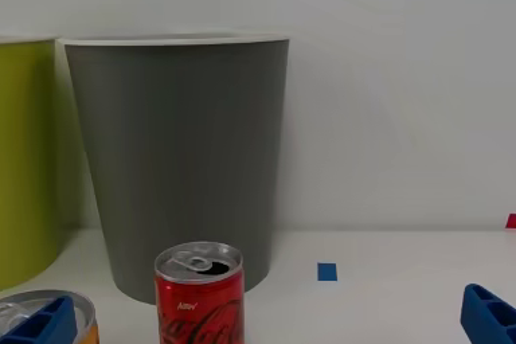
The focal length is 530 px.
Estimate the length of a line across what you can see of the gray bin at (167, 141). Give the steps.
Real size ≈ 16.4 cm
Opposite edges: (91, 172), (277, 164)
Apparent size = √((277 - 91)² + (172 - 164)²) = 186 px
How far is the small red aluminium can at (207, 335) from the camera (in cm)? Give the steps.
Real size ≈ 4.9 cm
Opposite edges: (161, 336), (243, 335)
Apparent size = √((243 - 161)² + (336 - 335)²) = 82 px
Depth = focal length × real size / apparent size = 530 × 4.9 / 82 = 31.7 cm
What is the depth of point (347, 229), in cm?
63.3
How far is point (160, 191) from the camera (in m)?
0.43
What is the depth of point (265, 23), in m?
0.57
